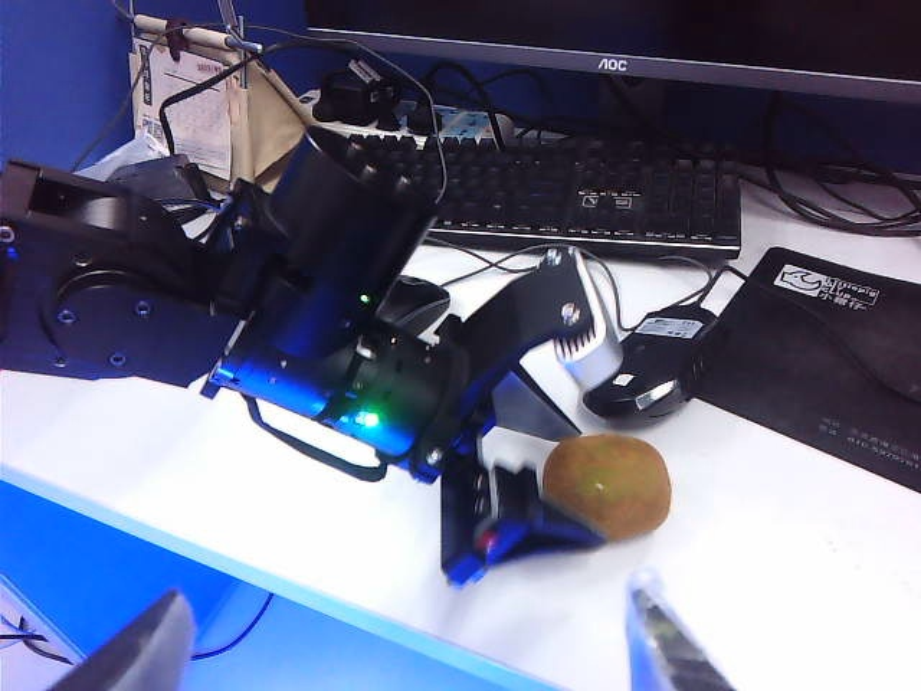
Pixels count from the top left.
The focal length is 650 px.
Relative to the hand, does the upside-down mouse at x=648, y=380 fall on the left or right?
Right
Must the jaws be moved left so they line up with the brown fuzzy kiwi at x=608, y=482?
No
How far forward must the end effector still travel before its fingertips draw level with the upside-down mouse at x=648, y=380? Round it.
11 inches
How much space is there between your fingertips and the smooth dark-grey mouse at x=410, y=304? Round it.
16 inches
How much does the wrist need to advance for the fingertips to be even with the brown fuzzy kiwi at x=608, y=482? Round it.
8 inches
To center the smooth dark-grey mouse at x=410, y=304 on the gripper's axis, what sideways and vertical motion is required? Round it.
2 inches to the left / 6 inches down
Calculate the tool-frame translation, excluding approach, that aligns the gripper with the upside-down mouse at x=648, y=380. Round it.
5 inches to the right / 6 inches down
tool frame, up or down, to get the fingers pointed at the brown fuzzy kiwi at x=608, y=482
Down
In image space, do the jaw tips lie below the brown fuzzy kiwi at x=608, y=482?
Yes
